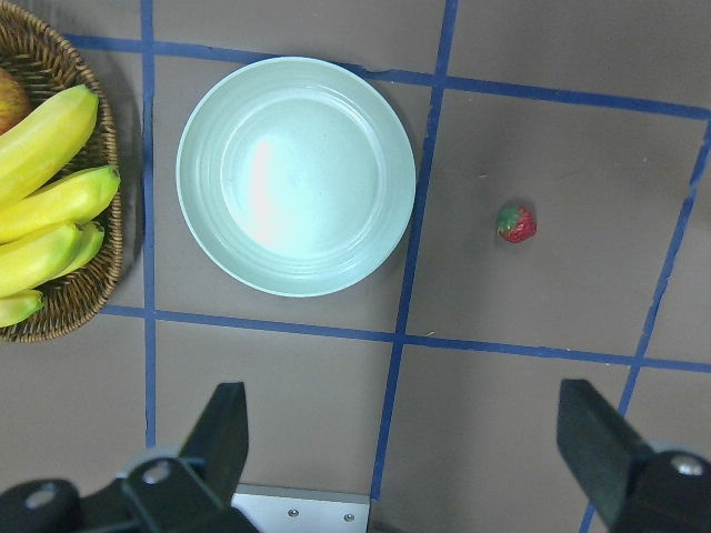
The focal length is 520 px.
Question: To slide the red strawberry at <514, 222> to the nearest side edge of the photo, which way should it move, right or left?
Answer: right

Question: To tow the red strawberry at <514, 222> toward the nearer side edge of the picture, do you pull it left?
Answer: no

